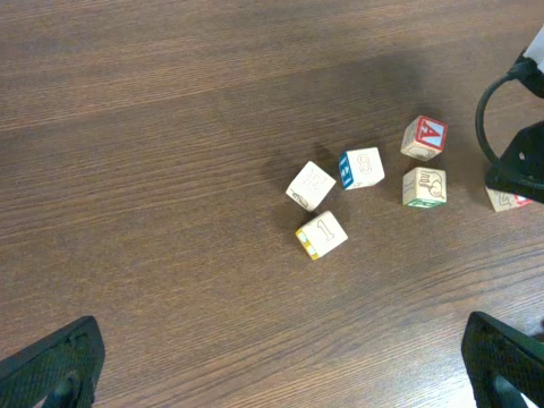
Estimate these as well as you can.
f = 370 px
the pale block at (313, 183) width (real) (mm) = 30
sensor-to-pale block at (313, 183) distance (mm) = 326
